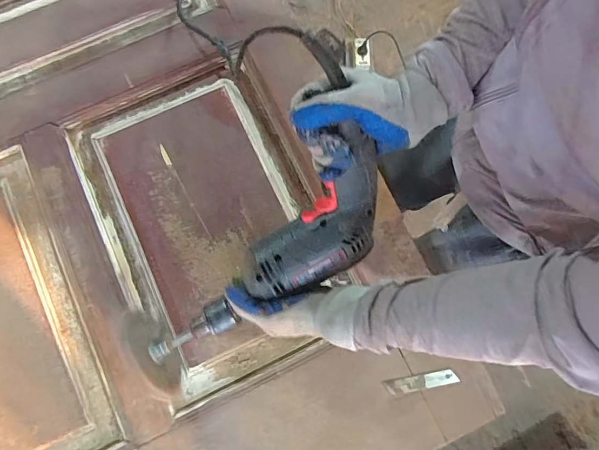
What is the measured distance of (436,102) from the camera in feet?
1.17

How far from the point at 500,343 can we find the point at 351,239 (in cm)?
16.6

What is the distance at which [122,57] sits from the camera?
1.984 ft

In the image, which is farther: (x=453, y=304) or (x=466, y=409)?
(x=466, y=409)

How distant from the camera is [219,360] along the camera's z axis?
53.2 centimetres

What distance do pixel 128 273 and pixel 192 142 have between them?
20.8 cm

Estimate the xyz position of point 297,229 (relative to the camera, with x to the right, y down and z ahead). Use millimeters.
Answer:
(-3, 5, 438)

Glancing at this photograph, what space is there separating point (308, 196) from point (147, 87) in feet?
0.96

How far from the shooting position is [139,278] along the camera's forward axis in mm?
544

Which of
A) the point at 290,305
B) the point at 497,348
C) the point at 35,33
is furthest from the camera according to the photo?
the point at 35,33

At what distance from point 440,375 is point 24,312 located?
55.2 centimetres

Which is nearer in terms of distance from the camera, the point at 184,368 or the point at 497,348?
the point at 497,348

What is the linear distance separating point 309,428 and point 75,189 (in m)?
0.45

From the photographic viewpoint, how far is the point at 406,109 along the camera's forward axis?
0.35m

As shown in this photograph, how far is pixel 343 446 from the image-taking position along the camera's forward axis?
1.690 ft

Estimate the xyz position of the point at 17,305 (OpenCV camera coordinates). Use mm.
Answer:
(-376, 107, 523)

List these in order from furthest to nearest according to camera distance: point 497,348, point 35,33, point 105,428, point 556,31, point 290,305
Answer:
point 35,33
point 105,428
point 290,305
point 497,348
point 556,31

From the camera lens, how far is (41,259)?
0.54m

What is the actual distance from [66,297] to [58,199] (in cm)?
13.5

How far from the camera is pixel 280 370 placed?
0.53m

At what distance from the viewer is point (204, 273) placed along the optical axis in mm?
550

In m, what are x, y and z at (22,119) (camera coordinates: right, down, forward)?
(-0.398, -0.152, 0.564)

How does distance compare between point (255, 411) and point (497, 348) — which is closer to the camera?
point (497, 348)
